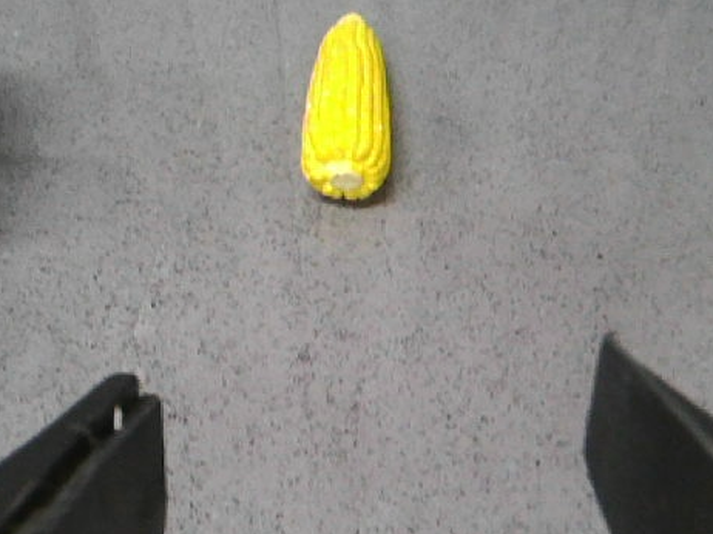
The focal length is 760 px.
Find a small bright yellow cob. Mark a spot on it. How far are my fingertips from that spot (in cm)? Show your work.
Where the fingertips would meet: at (375, 422), depth ≈ 11.7 cm
Small bright yellow cob: at (346, 119), depth ≈ 43.1 cm
Forward = object depth - fingertip depth = 43.1 - 11.7 = 31.4 cm
Right of the fingertips ≈ -0.8 cm
Down from the fingertips ≈ -8.5 cm
Distance = sqrt(forward^2 + right^2 + down^2) = sqrt(31.4^2 + (-0.8)^2 + (-8.5)^2) = 32.5 cm
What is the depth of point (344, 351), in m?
0.363
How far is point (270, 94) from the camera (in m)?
0.519
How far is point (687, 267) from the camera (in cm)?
40.5
